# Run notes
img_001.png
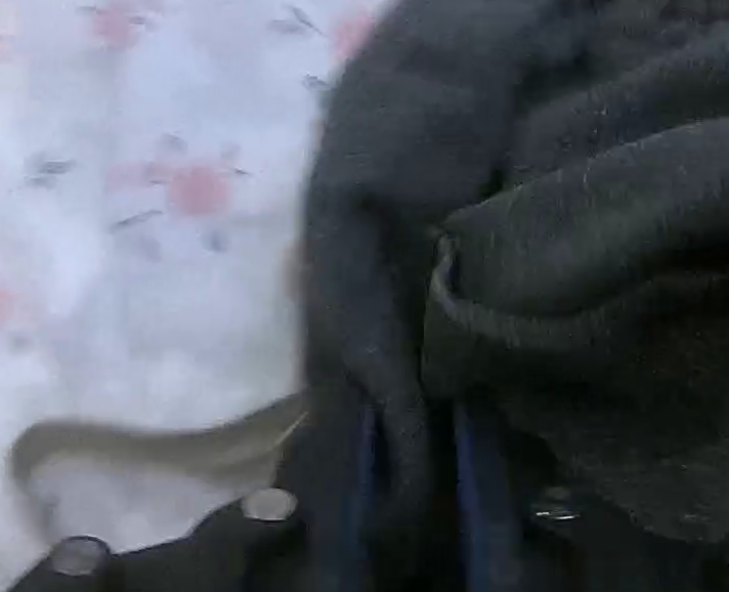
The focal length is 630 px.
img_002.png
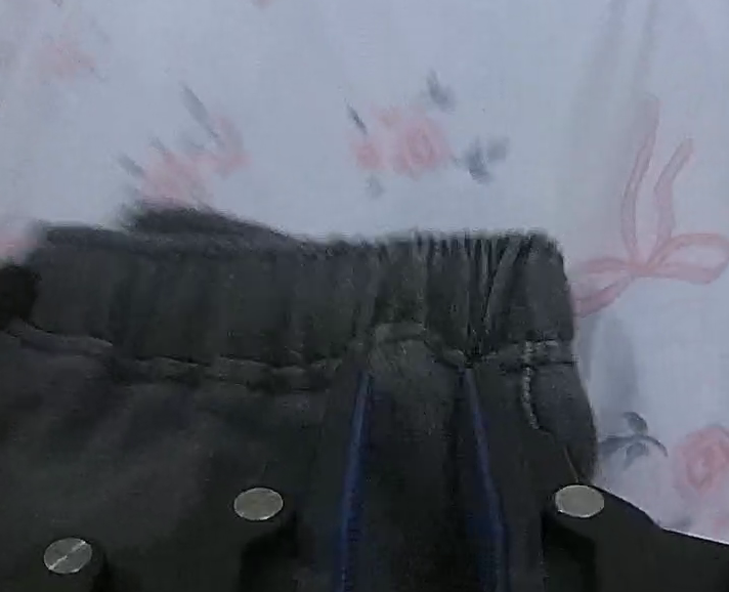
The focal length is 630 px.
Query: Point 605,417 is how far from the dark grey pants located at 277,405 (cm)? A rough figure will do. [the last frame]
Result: 8 cm.
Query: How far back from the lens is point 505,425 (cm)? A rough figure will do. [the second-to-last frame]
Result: 10 cm.
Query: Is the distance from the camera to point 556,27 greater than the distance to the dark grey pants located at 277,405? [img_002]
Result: Yep.
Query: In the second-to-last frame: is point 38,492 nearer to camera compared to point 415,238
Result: Nope.
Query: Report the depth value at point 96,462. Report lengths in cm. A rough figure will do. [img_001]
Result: 18 cm.
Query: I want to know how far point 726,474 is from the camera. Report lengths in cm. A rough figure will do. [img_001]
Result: 11 cm.
